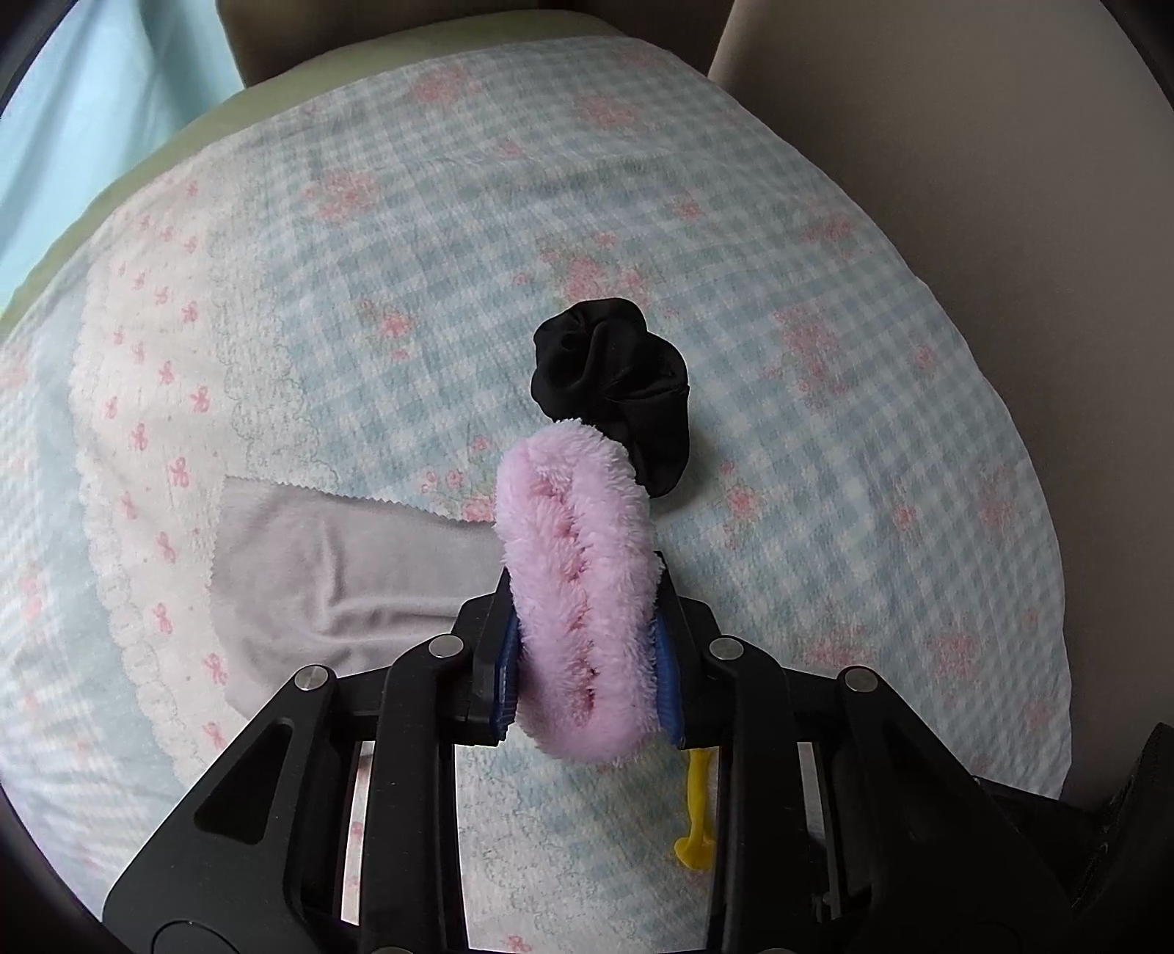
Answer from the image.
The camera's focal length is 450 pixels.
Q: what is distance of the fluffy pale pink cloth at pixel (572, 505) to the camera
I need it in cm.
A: 9.3
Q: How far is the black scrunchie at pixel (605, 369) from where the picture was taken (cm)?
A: 14.4
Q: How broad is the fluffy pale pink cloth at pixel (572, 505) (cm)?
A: 3.0
